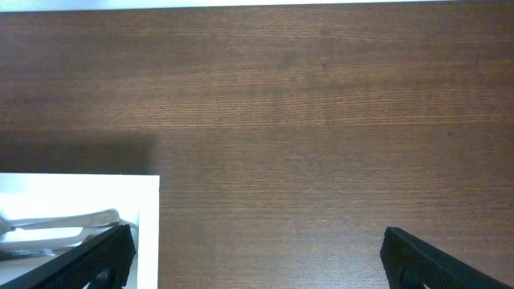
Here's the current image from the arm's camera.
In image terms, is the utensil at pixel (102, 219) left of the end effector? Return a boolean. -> True
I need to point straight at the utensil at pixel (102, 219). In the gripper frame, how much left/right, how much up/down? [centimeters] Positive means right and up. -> (-17, -13)
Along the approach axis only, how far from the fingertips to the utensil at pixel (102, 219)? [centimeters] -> 16
